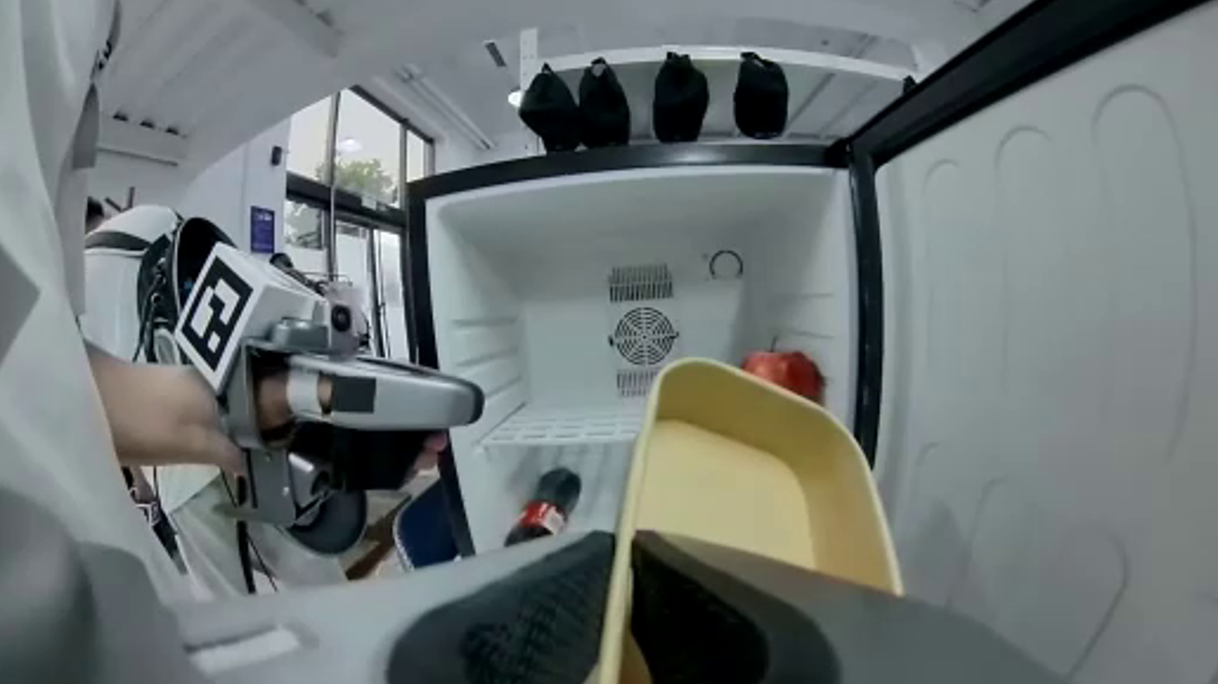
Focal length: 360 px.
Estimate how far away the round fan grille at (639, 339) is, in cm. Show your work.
Real span ≈ 8.4 cm
Edge pixels: (623, 356), (665, 314)
Span in pixels = √((665 − 623)² + (356 − 314)²) = 59 px
Depth = focal length × real span / span in pixels = 360 × 8.4 / 59 = 51.3 cm
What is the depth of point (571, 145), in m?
0.89
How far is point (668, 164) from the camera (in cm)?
27.8
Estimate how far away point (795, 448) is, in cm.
16.7
